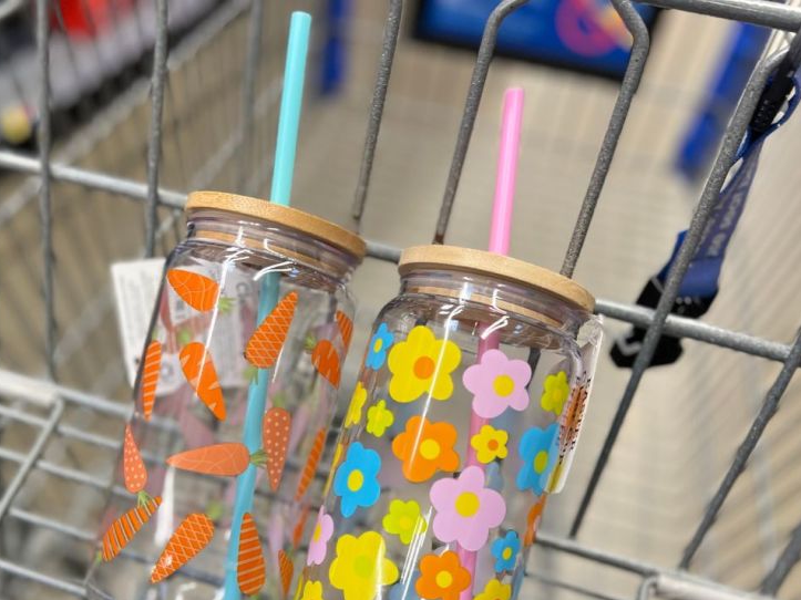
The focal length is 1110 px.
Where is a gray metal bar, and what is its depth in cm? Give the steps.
Position in the image: (680, 270)
Edge pixels: (574, 536), (769, 58)
Size in the image = √((769 − 574)² + (536 − 58)²) = 516 px
Physical size ≈ 16.8 cm
Distance from the camera = focal length × physical size ÷ size in the image = 1110 × 16.8 ÷ 516 = 36.1 cm
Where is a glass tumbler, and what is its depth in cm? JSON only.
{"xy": [441, 489], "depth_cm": 34.3}
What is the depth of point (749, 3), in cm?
33.5
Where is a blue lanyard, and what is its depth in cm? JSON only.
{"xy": [710, 237], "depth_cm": 38.0}
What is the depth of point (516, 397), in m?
0.339
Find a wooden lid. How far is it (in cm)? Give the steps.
Position in the image: (495, 269)
Edge pixels: (407, 249), (593, 296)
Size in the image = √((593 − 407)² + (296 − 249)²) = 192 px
Physical size ≈ 5.8 cm
Distance from the camera = focal length × physical size ÷ size in the image = 1110 × 5.8 ÷ 192 = 33.5 cm
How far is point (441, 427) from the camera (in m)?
0.341
